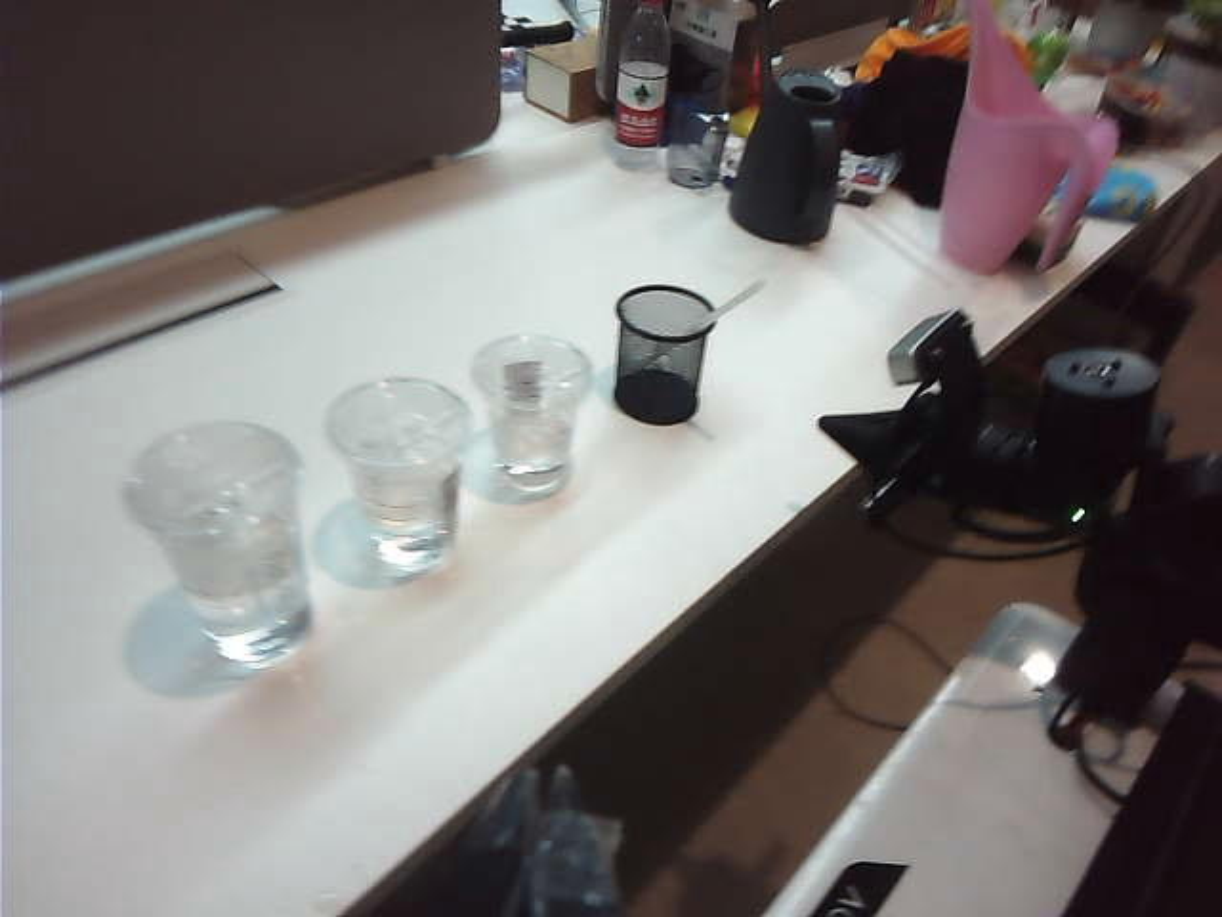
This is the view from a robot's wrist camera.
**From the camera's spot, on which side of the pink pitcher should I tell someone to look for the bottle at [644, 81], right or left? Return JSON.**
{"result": "left"}

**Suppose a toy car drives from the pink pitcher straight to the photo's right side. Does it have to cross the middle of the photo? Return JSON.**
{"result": "no"}

